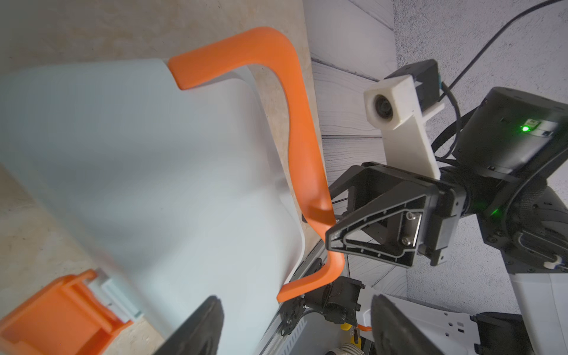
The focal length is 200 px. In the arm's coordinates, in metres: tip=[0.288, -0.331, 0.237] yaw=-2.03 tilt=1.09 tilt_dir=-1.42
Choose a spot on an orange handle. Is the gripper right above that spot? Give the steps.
Orange handle: pixel (261, 46)
Where the gripper would land: (209, 271)
Gap right in the picture ~ -0.003 m
Gap up in the picture ~ 0.123 m
Picture right, in the arm's axes = (cos(yaw), sin(yaw)) = (cos(-2.03), sin(-2.03)) = (-0.443, -0.896)
Picture up, in the arm's axes = (-sin(yaw), cos(yaw)) = (0.896, -0.443)
Move = gap right * picture right + gap up * picture up = -0.003 * (-0.443, -0.896) + 0.123 * (0.896, -0.443) = (0.112, -0.052) m
New position = tip + move = (0.288, -0.331) + (0.112, -0.052) = (0.400, -0.383) m
Length of the move = sqrt(0.112**2 + (-0.052)**2) = 0.123 m
Lined up (within 0.02 m)? 0.123 >= 0.02, so no
